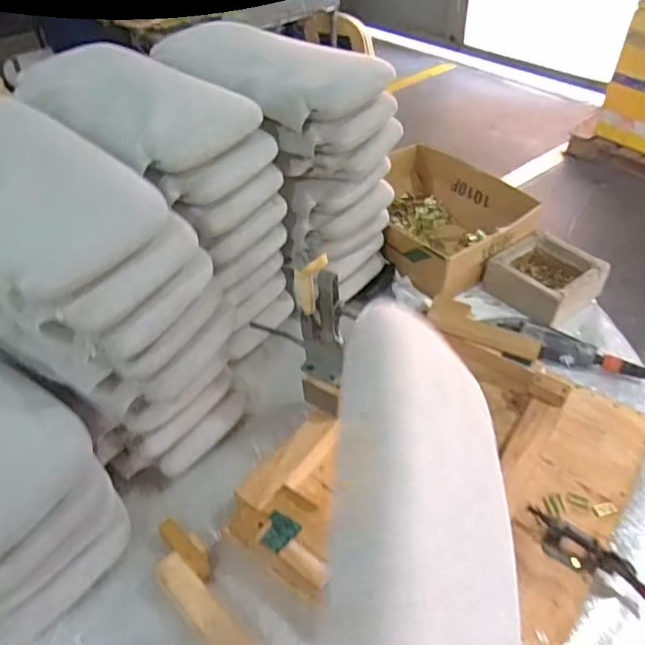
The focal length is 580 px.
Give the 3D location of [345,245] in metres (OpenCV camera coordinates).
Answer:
(0.041, -0.136, 1.032)

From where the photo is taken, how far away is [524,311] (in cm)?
111.8

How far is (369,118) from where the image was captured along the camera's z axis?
3.159 ft

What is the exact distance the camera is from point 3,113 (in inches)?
30.60

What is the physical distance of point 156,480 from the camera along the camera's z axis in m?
0.877

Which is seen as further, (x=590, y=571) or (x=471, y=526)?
(x=590, y=571)

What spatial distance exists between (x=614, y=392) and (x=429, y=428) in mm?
768

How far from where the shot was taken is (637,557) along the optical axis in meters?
0.778

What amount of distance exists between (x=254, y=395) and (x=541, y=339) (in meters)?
0.511

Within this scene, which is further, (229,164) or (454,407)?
(229,164)

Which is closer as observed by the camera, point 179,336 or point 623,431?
point 179,336

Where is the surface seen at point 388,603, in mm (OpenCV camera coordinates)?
(32, 135, 281)

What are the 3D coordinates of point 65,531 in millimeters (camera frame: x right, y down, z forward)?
(-304, 247, 690)

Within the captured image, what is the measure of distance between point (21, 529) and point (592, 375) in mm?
885

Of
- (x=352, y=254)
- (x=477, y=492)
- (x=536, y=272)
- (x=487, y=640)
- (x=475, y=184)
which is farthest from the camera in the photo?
(x=475, y=184)

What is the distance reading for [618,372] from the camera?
39.52 inches

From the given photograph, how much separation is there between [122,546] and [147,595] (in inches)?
2.82

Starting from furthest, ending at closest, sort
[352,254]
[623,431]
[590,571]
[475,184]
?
[475,184] → [352,254] → [623,431] → [590,571]

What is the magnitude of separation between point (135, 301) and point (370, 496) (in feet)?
1.496

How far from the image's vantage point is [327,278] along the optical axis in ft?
2.492

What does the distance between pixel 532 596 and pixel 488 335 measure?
0.398 meters

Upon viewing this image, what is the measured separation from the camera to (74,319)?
2.105 feet

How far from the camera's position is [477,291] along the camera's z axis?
3.838 ft
